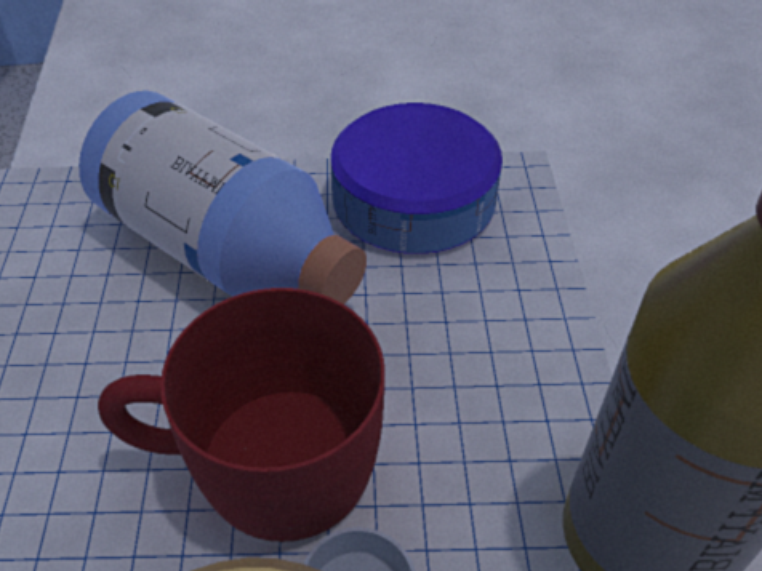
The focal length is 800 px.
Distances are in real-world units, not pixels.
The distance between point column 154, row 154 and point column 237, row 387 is 112 mm.
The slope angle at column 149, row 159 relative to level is 32 deg.
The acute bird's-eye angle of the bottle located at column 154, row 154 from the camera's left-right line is 38 deg.
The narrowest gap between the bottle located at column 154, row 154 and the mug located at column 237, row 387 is 21 mm.
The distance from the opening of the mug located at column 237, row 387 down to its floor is 60 mm.
